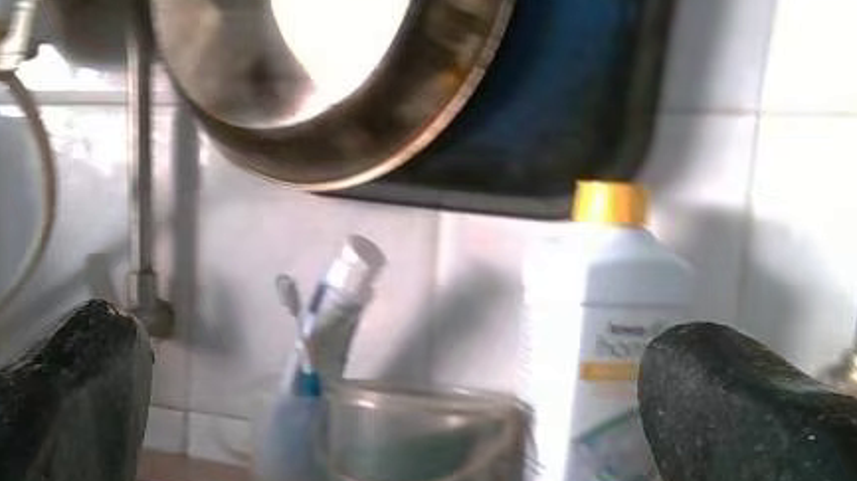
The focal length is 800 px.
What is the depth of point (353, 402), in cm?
47.2
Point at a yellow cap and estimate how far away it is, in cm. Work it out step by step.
Location: (600, 202)
Endpoints: (575, 200), (648, 205)
Apparent size = sqrt((648 - 575)^2 + (205 - 200)^2) = 73 px
Real size: about 4.0 cm
Depth = focal length * real size / apparent size = 800 * 4.0 / 73 = 43.8 cm
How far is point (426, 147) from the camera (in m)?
0.499
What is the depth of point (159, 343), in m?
0.635
